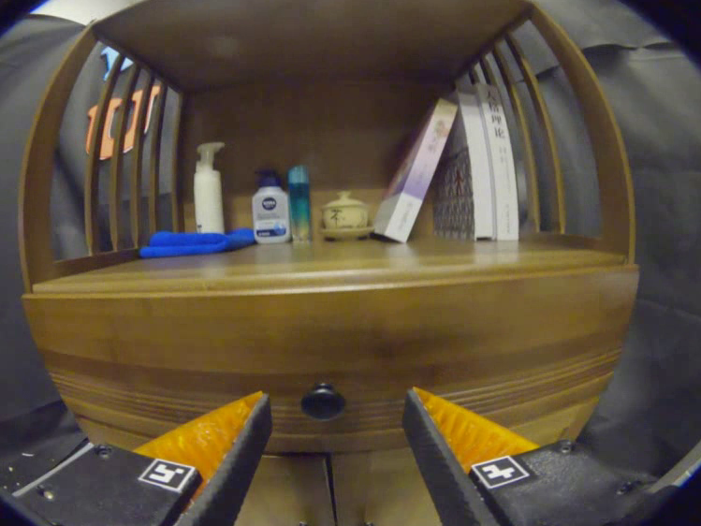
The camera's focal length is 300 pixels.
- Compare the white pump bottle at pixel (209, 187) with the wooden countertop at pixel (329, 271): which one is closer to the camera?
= wooden countertop
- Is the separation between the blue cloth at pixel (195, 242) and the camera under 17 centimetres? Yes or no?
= no
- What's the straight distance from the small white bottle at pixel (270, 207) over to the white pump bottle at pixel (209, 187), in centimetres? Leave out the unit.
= 10.9
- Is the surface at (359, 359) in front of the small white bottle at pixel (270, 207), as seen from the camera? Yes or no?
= yes
